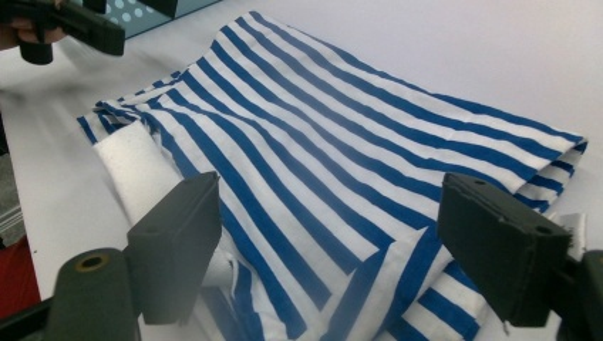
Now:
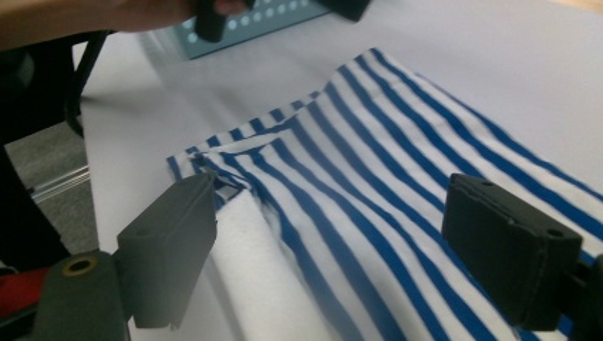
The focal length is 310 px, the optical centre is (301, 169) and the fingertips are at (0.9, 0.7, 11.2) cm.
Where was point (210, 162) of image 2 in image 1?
[112, 108]
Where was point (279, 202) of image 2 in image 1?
[166, 126]
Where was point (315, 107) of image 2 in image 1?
[203, 61]
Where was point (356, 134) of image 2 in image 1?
[236, 75]
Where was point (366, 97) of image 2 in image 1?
[245, 47]
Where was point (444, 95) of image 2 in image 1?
[307, 37]
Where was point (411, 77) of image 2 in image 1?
[283, 28]
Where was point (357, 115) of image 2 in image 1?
[238, 62]
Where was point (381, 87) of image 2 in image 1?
[257, 38]
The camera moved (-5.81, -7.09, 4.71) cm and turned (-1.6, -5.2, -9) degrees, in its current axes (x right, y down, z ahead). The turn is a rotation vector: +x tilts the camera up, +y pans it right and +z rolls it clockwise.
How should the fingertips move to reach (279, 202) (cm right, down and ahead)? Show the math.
Same point in image 1: (166, 126)
Lens distortion: small
Corrected for the turn = (166, 126) rotated by (1.6, 5.2, 9) degrees = (206, 101)
Shift in y = 101 - 202 = -101 px
Pixels from centre = 101 - 169 = -68 px
Depth = (focal length * move down - pixels from centre * move ahead) / shift = (310 * (-7.09) - (-68) * 4.71) / (-101) = (-2197.9 - (-320.28)) / (-101) = -1877.62 / (-101) = 18.6 cm
Right of the camera = (x - centre x) * depth / focal length = (279 - 301) * 18.6 / 310 = -1.3 cm
Down from the camera = (y - centre y) * depth / focal length = (202 - 169) * 18.6 / 310 = 2.0 cm
From the fingertips = (right, down, depth) - fingertips = (-1.3, 2.0, 18.6) - (0.9, 0.7, 11.2) = (-2.2, 1.3, 7.4) cm
Between the fingers? no
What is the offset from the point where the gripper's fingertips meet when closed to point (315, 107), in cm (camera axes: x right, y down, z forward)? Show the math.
Same point in image 1: (203, 61)
Lens distortion: small
Corrected for the turn = (203, 61) rotated by (1.6, 5.2, 9) degrees = (251, 42)
Shift in y = 42 - 107 = -65 px
Pixels from centre = 42 - 169 = -127 px
Depth = (focal length * move down - pixels from centre * move ahead) / shift = (310 * (-7.09) - (-127) * 4.71) / (-65) = (-2197.9 - (-598.17)) / (-65) = -1599.73 / (-65) = 24.6 cm
Right of the camera = (x - centre x) * depth / focal length = (315 - 301) * 24.6 / 310 = 1.1 cm
Down from the camera = (y - centre y) * depth / focal length = (107 - 169) * 24.6 / 310 = -4.9 cm
From the fingertips = (right, down, depth) - fingertips = (1.1, -4.9, 24.6) - (0.9, 0.7, 11.2) = (0.2, -5.6, 13.4) cm
Between the fingers? no
